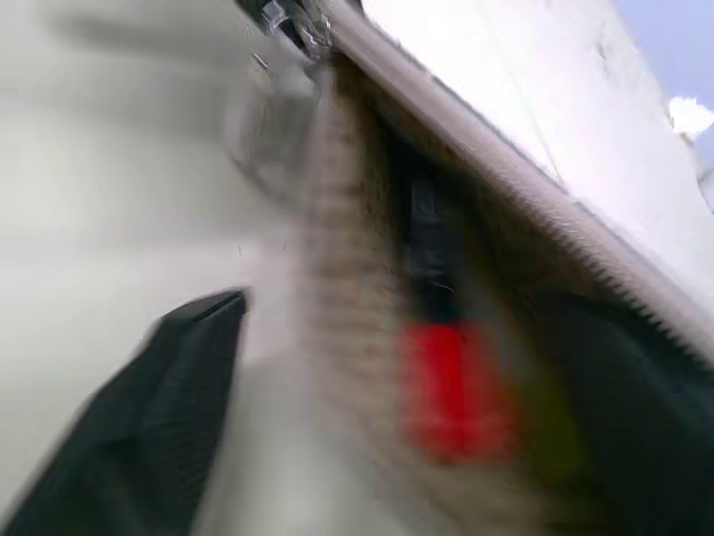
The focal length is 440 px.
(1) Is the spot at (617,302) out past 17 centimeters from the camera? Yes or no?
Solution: No
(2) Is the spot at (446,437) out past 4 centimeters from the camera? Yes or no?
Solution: Yes
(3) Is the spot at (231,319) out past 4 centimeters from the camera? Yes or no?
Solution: Yes
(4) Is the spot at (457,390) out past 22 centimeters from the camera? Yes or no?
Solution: No
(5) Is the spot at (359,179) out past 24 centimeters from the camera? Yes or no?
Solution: No
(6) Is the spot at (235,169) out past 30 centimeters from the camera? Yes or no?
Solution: No
